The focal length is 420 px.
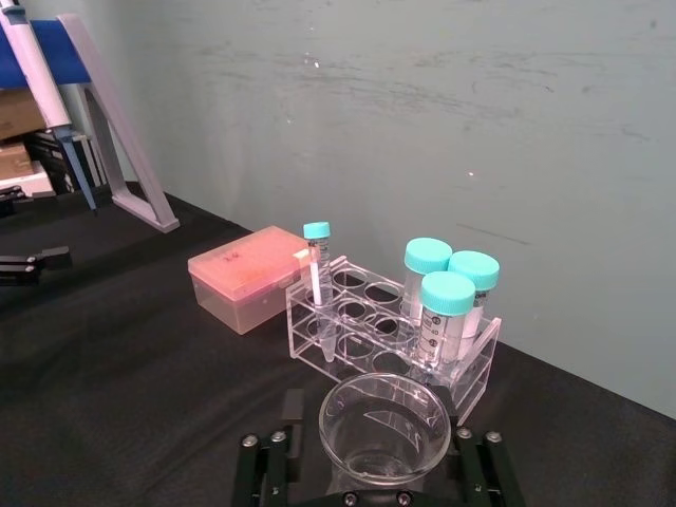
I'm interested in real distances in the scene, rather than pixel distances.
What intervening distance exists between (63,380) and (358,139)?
0.577m

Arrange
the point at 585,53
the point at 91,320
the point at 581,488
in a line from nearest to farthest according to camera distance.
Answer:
the point at 581,488, the point at 91,320, the point at 585,53

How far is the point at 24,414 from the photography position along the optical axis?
0.339 metres

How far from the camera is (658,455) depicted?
293mm

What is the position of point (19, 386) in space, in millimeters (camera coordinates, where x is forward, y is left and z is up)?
(364, 281, -117)

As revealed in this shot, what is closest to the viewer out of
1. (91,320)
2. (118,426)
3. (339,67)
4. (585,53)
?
(118,426)

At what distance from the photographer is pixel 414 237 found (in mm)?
758

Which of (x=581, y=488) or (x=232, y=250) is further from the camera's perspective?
(x=232, y=250)

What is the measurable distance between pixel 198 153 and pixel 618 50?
0.947 meters

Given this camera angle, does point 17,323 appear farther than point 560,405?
Yes

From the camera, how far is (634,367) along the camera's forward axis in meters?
0.595

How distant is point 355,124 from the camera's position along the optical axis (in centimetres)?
74.6

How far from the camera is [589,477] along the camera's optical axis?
0.931 ft

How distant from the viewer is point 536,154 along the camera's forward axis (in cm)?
57.0

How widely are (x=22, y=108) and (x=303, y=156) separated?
138.4cm

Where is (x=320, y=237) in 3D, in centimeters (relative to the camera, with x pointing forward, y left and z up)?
(33.5, 1.3, 1.4)

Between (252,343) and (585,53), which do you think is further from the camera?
(585,53)

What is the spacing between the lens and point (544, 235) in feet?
1.984

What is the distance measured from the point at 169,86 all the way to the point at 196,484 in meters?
1.047

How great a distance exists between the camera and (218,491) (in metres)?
0.282

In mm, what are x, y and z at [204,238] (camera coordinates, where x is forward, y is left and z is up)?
(577, 184, 22)

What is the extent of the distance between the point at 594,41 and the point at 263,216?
0.748m

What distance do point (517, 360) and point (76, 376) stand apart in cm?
39.3
